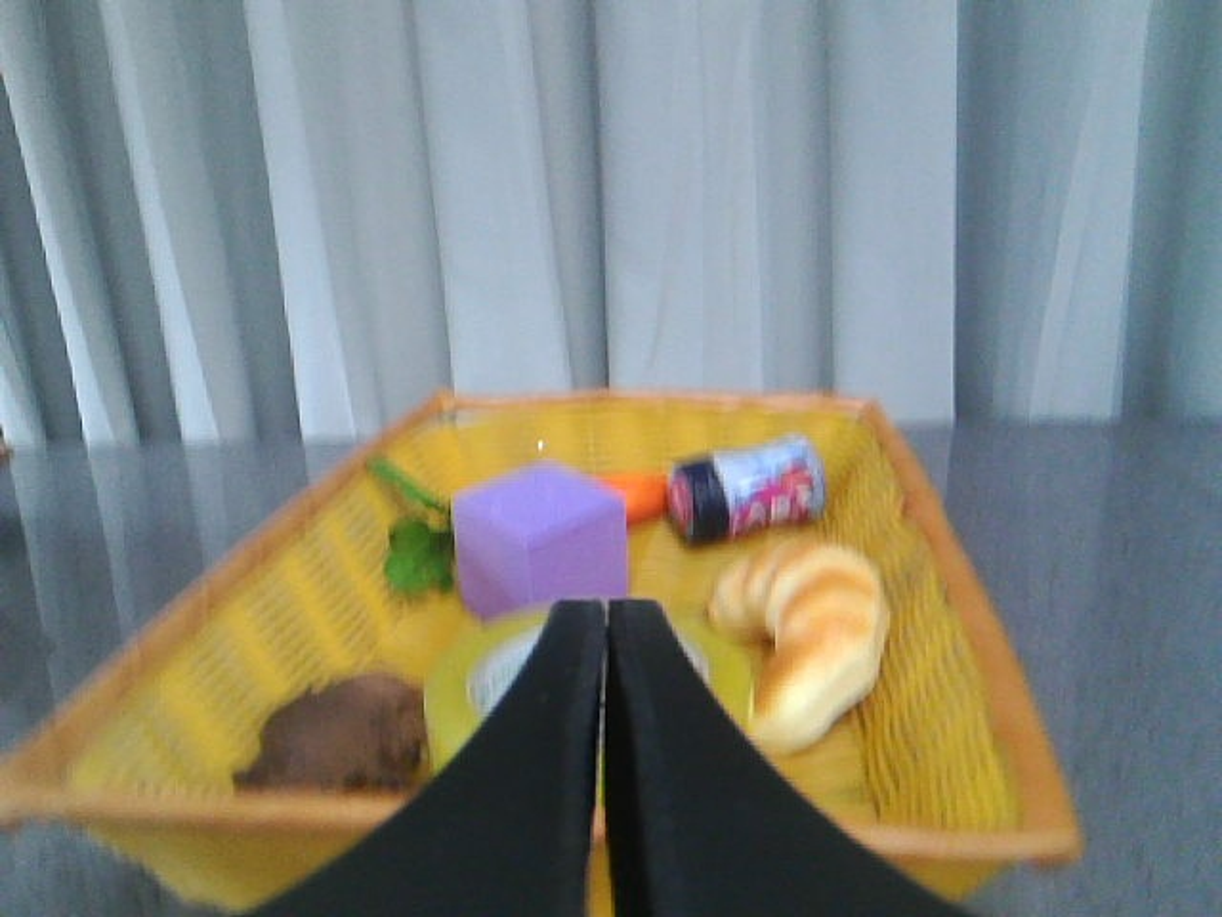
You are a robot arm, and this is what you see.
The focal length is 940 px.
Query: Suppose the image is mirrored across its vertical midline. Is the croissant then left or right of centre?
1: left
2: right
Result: 1
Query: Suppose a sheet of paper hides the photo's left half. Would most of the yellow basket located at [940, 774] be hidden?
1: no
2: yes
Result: 1
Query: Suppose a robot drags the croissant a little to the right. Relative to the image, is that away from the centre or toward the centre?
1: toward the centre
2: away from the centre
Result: 2
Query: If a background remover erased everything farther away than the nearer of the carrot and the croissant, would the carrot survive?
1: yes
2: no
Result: 2
